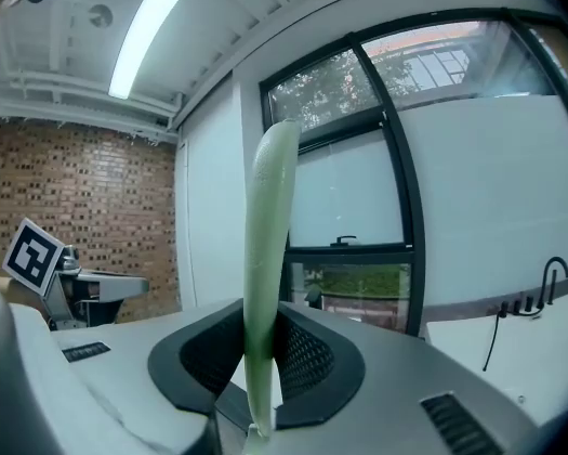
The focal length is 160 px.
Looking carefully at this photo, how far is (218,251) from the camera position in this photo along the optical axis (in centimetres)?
176.2

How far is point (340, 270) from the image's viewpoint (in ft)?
4.610

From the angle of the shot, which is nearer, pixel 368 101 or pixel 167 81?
pixel 368 101

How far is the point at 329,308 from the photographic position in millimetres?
1453

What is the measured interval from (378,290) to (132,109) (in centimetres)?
442.4

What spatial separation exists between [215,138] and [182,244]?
1810 mm

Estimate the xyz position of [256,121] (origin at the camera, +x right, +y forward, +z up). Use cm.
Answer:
(-27.3, 160.3, 118.1)

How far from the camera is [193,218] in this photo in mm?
2170

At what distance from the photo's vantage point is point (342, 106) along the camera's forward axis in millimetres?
1301

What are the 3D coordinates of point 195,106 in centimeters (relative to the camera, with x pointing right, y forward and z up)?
(-149.3, 216.5, 212.7)

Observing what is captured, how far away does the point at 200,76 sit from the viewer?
1786 mm

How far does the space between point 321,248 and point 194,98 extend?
9.456 feet

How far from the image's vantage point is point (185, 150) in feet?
7.741

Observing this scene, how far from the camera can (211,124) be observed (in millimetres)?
1872

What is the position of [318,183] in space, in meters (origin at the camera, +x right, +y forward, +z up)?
(0.320, 1.463, 0.394)

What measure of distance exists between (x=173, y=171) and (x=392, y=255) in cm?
350.6

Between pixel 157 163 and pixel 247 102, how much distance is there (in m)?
2.128

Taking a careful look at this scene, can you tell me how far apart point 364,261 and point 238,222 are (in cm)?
112.9

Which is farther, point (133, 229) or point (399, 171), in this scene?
point (133, 229)

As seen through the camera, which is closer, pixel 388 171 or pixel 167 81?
pixel 388 171

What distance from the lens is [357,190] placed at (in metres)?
1.291
